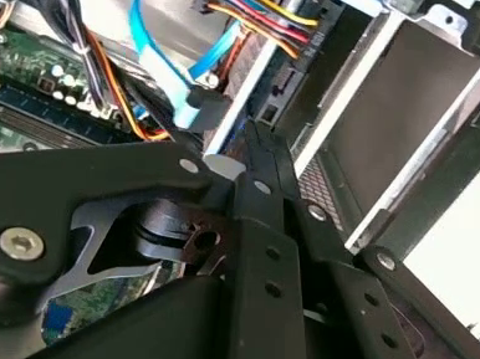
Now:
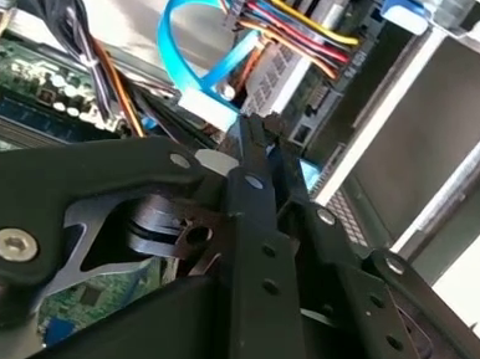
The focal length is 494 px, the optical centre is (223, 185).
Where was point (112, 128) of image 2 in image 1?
[106, 116]
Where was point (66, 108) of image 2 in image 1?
[64, 97]
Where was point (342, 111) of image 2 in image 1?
[306, 90]
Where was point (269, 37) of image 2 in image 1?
[249, 28]
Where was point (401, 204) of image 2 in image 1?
[376, 190]
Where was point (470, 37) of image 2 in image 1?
[427, 21]
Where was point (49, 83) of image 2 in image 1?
[48, 73]
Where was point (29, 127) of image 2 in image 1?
[29, 113]
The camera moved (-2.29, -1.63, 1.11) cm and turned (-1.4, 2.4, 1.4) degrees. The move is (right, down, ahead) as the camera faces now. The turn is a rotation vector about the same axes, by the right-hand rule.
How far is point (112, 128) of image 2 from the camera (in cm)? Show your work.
Same point in image 1: (106, 116)
Lens distortion: small
With the camera's turn undone = (106, 116) rotated by (1.4, -2.4, -1.4) degrees = (82, 106)
Disparity in x = 82 - 112 = -30 px
Pixels from centre = 82 - 223 = -141 px
Depth = (focal length · move right - pixels from centre · move ahead) / disparity = (494 · (-2.29) - (-141) · 1.11) / (-30) = (-1131.26 - (-156.51)) / (-30) = -974.75 / (-30) = 32.5 cm
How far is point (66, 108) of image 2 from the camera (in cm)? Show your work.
Same point in image 1: (64, 97)
Lens distortion: small
With the camera's turn undone = (64, 97) rotated by (1.4, -2.4, -1.4) degrees = (38, 87)
Disparity in x = 38 - 66 = -28 px
Pixels from centre = 38 - 223 = -185 px
Depth = (focal length · move right - pixels from centre · move ahead) / disparity = (494 · (-2.29) - (-185) · 1.11) / (-28) = (-1131.26 - (-205.35)) / (-28) = -925.91 / (-28) = 33.1 cm
